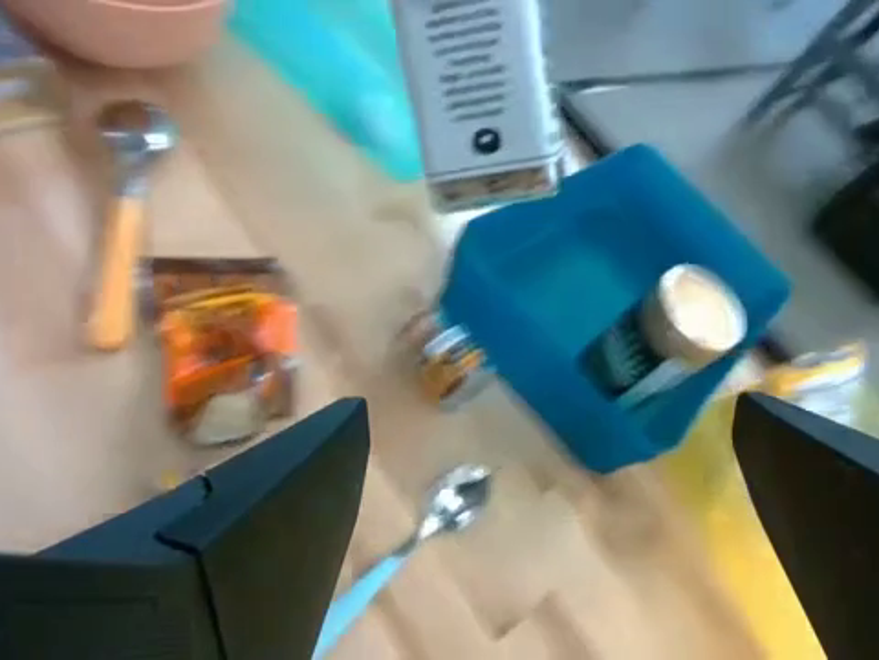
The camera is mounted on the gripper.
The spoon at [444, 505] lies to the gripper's left.
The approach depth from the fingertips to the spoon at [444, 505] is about 17.7cm.
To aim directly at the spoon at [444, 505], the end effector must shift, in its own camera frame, down.
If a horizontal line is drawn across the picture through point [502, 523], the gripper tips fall above it.
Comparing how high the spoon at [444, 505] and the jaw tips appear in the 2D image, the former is lower.
